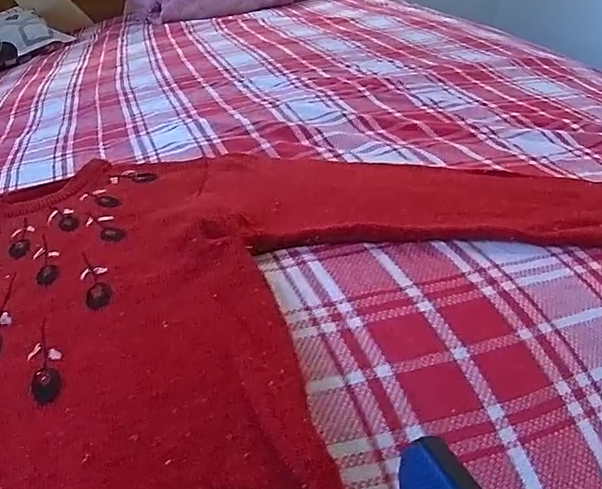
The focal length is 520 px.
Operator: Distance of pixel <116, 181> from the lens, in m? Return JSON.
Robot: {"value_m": 0.483}
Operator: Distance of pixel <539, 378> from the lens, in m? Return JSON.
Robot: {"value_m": 0.240}
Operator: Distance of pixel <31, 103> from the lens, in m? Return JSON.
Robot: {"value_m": 0.839}
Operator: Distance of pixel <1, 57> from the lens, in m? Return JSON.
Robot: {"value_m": 1.232}
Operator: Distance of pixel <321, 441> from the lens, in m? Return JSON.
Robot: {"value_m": 0.215}
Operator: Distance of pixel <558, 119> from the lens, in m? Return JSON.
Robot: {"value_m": 0.541}
